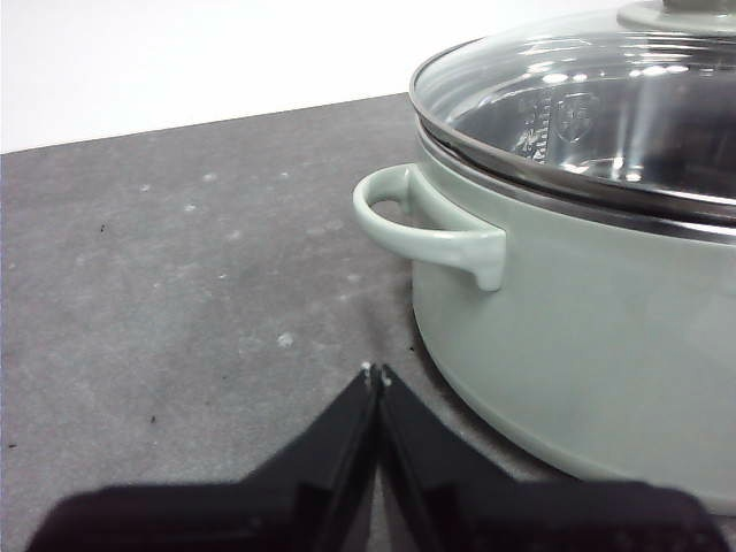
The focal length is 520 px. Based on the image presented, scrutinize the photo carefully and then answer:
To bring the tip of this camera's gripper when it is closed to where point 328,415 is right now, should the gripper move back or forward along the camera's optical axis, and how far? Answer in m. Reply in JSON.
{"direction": "back", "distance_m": 0.031}

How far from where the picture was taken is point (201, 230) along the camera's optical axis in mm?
461

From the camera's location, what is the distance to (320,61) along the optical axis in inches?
28.52

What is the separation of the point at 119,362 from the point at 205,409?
0.08 metres

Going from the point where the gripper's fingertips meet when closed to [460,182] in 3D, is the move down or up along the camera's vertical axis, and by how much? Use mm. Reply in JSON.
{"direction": "up", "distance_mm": 63}

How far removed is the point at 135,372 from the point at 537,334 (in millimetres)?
242

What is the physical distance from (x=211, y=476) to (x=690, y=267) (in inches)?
8.79

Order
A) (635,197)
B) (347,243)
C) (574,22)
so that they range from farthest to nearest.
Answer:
(347,243) > (574,22) > (635,197)

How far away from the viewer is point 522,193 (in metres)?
0.18

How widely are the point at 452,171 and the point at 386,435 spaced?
12.8 cm

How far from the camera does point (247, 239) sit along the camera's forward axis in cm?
44.0

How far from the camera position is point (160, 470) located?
10.21 inches

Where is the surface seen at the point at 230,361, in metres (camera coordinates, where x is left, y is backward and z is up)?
(0.089, -0.319, -0.052)

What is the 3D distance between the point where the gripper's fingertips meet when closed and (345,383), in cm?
16.8

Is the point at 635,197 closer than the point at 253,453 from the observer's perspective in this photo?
Yes

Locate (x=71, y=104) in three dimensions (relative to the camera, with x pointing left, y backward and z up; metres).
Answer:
(0.394, -0.678, 0.223)

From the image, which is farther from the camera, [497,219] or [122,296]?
[122,296]

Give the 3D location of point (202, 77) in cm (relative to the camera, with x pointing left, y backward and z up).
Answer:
(23.2, -70.1, 26.6)

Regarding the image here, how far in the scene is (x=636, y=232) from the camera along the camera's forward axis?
6.13 inches

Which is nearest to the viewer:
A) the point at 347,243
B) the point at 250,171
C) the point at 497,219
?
the point at 497,219

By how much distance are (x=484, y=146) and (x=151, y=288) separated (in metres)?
0.30

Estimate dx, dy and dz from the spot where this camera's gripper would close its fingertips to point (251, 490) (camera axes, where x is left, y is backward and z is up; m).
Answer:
(0.013, 0.076, 0.004)

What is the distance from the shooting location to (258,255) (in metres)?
0.42

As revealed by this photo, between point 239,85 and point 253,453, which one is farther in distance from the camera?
point 239,85

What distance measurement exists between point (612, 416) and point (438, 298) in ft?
0.29

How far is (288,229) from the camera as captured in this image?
44.9 centimetres

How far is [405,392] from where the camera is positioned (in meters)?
0.11
